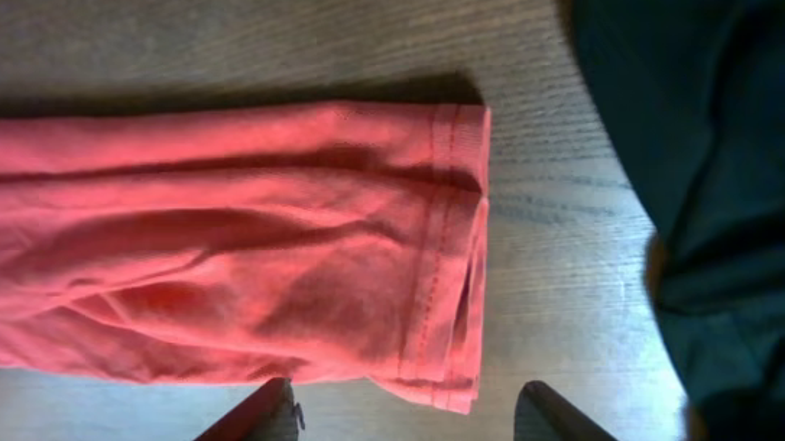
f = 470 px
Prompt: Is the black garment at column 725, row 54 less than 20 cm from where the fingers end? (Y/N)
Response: Y

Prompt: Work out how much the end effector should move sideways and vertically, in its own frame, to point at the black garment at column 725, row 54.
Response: 8.0 cm to the right / 6.3 cm up

